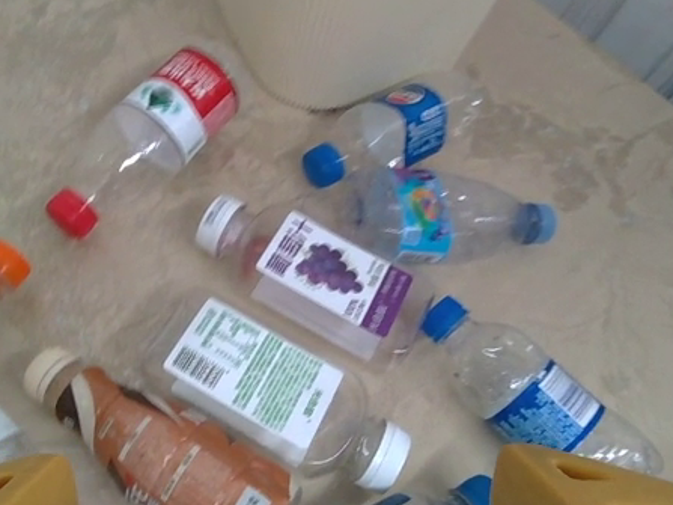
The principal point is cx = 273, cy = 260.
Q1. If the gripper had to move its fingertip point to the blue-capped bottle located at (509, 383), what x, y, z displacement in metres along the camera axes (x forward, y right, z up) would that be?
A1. [0.258, 0.141, -0.040]

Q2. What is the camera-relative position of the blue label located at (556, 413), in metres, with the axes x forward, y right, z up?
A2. [0.340, 0.164, -0.089]

